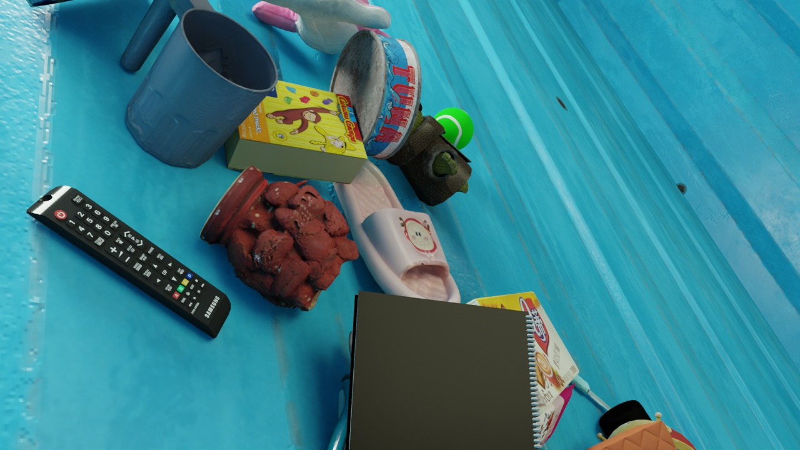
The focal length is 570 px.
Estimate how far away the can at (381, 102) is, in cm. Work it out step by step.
Endpoints: (373, 31), (373, 157)
Real size ≈ 13.4 cm
Apparent size = 157 - 31 = 126 px
Depth = focal length × real size / apparent size = 570 × 13.4 / 126 = 60.6 cm
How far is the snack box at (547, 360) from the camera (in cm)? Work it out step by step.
Endpoints: (474, 298), (547, 409)
Real size ≈ 13.4 cm
Apparent size = √((547 - 474)² + (409 - 298)²) = 133 px
Depth = focal length × real size / apparent size = 570 × 13.4 / 133 = 57.4 cm
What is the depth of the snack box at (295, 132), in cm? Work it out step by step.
Endpoints: (226, 141), (367, 159)
Real size ≈ 14.0 cm
Apparent size = √((367 - 226)² + (159 - 141)²) = 142 px
Depth = focal length × real size / apparent size = 570 × 14.0 / 142 = 56.2 cm
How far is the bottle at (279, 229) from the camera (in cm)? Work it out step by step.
Endpoints: (228, 188), (333, 281)
Real size ≈ 11.3 cm
Apparent size = √((333 - 228)² + (281 - 188)²) = 140 px
Depth = focal length × real size / apparent size = 570 × 11.3 / 140 = 46.0 cm
